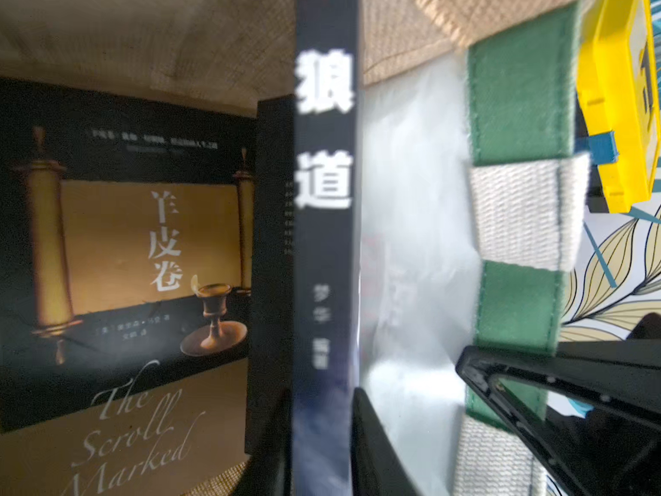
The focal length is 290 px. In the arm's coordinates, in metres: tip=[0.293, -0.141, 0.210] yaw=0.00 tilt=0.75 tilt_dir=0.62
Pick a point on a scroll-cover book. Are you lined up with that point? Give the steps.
Scroll-cover book: pixel (108, 247)
Going straight down, the gripper lands at: (228, 324)
Error right in the picture ≈ -0.054 m
Error up in the picture ≈ 0.045 m
Picture right, in the arm's axes = (cos(yaw), sin(yaw)) = (cos(0.00), sin(0.00)) = (1.000, 0.000)
Picture up, in the arm's axes = (-sin(yaw), cos(yaw)) = (0.000, 1.000)
Move = error right · picture right + error up · picture up = -0.054 · (1.000, 0.000) + 0.045 · (0.000, 1.000) = (-0.054, 0.045) m
New position = tip + move = (0.293, -0.141) + (-0.054, 0.045) = (0.239, -0.096) m
Distance to move = √((-0.054)² + 0.045²) = 0.070 m
Lined up (within 0.02 m)? 0.070 ≥ 0.02, so no
